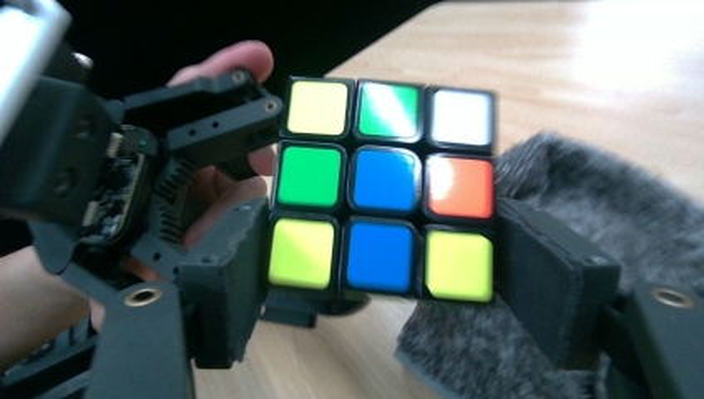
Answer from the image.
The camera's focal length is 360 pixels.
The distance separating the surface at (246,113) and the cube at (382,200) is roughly 8.4 cm.
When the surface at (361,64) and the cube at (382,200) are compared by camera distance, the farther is the surface at (361,64).
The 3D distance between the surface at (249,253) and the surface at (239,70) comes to 10.3 cm.
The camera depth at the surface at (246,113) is 14.4 cm.
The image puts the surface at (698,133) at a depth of 22.8 cm.
